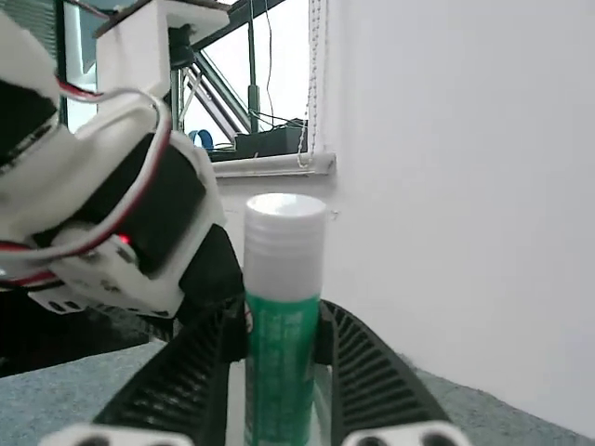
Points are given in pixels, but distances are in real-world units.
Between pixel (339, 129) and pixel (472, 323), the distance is 0.310 metres.
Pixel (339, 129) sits 0.595 metres from the camera.
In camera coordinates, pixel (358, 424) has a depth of 0.081 metres.
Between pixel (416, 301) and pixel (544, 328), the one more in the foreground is pixel (544, 328).
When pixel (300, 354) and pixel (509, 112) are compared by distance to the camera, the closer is pixel (300, 354).
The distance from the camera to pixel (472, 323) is 0.448 metres.
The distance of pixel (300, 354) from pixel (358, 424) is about 0.041 metres.
